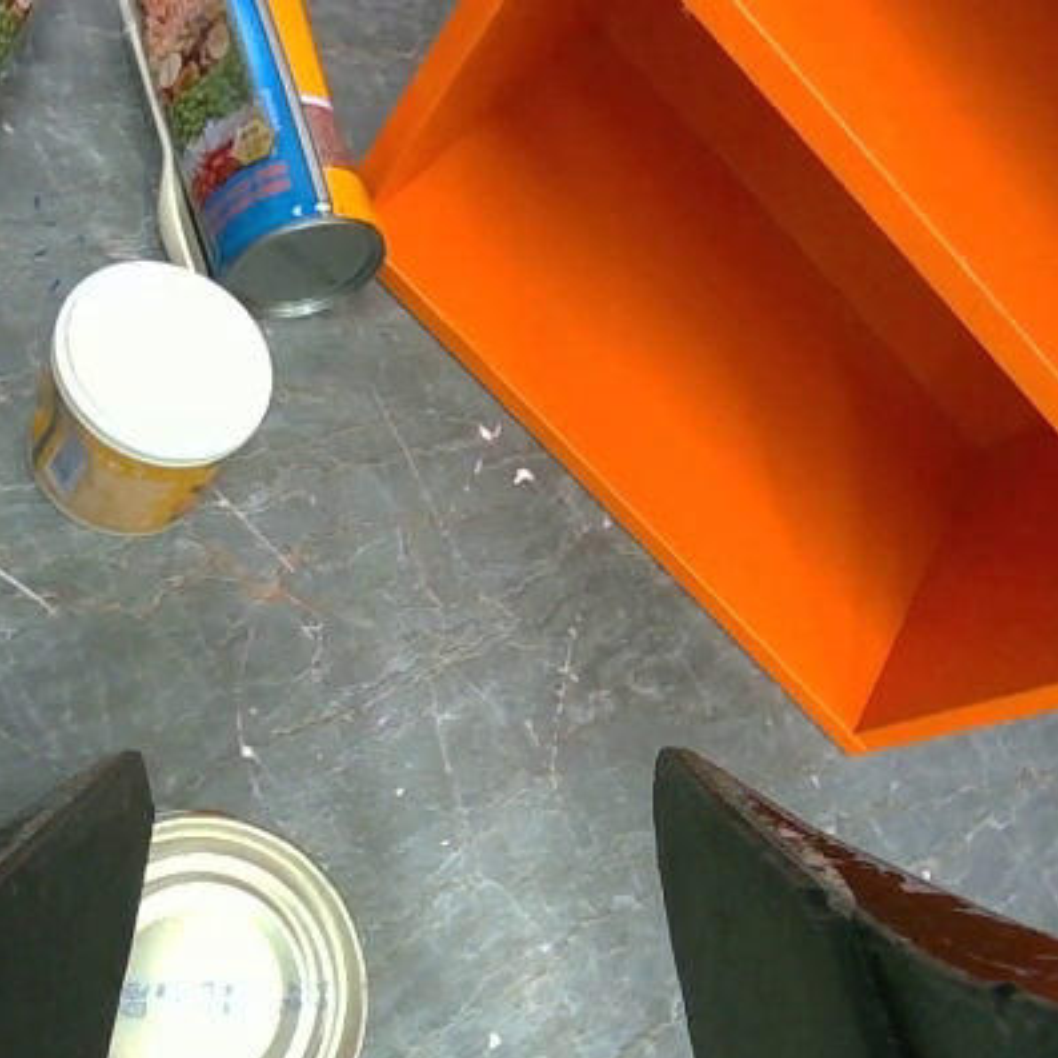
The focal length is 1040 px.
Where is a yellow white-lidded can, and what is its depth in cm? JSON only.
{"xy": [158, 385], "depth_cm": 31.0}
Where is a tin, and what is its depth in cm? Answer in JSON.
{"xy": [241, 1027], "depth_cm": 23.4}
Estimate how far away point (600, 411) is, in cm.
47.3
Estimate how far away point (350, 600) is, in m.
0.402
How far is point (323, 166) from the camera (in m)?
0.369
